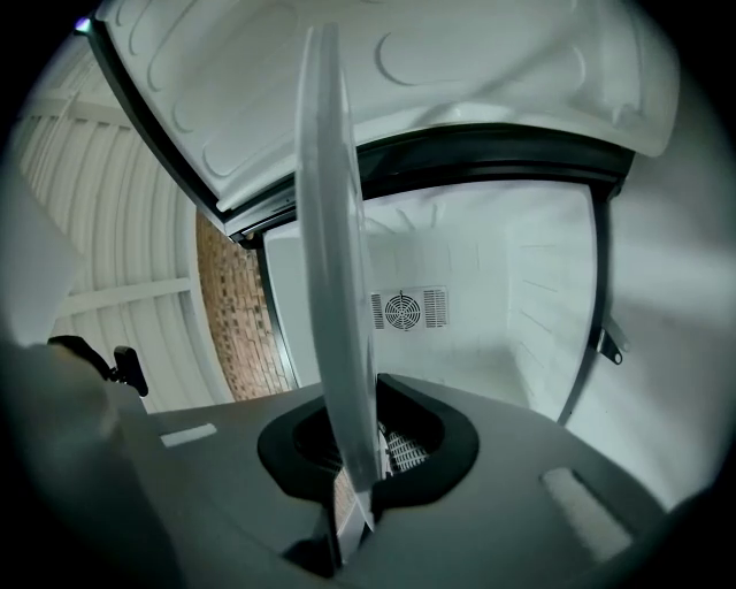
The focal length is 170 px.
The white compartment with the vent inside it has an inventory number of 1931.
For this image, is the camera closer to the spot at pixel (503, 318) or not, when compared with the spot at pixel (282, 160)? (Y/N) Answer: N
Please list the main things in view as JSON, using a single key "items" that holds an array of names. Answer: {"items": ["white compartment", "open white lid or door", "vent", "black seal", "brown wall", "white ribbed surface", "grey gripper body", "pale upright blade"]}
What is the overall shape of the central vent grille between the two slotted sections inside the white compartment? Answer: It is circular.
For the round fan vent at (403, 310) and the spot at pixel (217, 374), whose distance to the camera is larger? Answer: the spot at pixel (217, 374)
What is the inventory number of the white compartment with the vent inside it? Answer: The inventory number of the white compartment is 1931.
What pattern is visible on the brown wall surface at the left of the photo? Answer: The brown wall surface shows a pattern of bricks laid in rows.
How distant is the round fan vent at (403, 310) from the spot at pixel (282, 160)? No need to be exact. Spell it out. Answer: thirty-six centimetres
